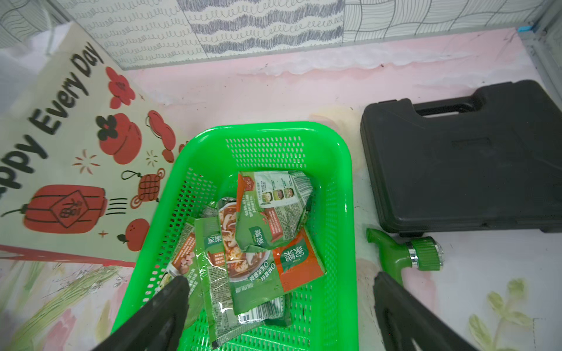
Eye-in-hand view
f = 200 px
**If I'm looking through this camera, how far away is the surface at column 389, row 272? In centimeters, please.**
The depth is 25.6 cm.

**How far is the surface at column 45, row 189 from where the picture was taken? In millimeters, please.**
176 mm from the camera.

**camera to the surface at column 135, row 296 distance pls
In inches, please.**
It's about 9.4 in away.

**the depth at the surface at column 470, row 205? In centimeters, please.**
Depth: 22.8 cm.

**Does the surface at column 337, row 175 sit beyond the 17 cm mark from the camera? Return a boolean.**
True

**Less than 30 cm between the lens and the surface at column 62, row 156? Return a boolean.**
True

